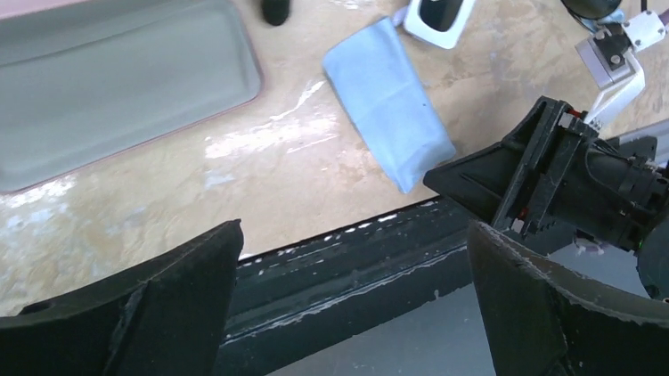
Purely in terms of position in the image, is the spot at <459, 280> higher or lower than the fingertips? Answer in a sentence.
The spot at <459, 280> is lower in the image.

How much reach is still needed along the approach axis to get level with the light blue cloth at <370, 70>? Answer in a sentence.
In the gripper's forward direction, the gap from the tips to the light blue cloth at <370, 70> measures 6.8 in.

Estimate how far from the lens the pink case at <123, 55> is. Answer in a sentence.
The pink case at <123, 55> lies at roughly 8.8 in from the camera.

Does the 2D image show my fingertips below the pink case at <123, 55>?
Yes.

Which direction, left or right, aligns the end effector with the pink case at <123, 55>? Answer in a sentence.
Relative to the gripper, the pink case at <123, 55> is on the left.

